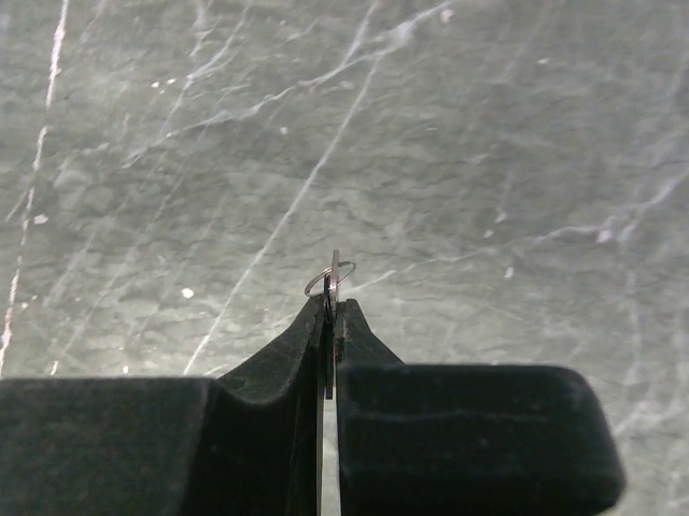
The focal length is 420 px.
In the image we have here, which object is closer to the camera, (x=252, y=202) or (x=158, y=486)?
(x=158, y=486)

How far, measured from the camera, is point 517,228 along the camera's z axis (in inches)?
11.91

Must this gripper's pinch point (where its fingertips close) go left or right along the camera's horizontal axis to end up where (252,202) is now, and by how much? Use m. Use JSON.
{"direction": "left", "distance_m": 0.066}

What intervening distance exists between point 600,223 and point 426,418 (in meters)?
0.326

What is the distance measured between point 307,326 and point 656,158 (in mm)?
318

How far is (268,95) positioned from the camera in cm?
29.3

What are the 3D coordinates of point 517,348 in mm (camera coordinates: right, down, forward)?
(119, 68, 304)

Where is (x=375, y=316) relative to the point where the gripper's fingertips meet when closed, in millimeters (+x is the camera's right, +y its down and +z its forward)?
(19, 27, 149)

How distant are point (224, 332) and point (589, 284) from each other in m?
0.264

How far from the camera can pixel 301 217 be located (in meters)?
0.296

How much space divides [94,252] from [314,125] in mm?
176

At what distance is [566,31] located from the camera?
0.989 feet

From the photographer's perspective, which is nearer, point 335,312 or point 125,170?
point 335,312

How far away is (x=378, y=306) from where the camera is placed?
11.77 inches

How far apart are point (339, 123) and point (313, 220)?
71mm

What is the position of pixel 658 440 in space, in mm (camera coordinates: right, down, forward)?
(226, 137, 310)

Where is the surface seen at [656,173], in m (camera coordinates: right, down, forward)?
(0.222, -0.060, 0.306)

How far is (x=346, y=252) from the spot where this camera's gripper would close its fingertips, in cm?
14.9

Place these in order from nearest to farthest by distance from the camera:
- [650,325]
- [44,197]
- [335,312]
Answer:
[335,312] → [44,197] → [650,325]

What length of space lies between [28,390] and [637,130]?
1.222ft

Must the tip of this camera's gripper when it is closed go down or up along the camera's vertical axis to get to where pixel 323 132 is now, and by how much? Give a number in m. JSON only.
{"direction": "up", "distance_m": 0.102}

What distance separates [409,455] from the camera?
0.030m

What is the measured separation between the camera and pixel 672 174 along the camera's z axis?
0.307 metres

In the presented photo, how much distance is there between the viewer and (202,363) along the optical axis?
29.4 centimetres

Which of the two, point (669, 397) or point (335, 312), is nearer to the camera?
point (335, 312)

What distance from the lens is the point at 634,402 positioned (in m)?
0.309

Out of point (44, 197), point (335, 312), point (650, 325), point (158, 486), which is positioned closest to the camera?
point (158, 486)
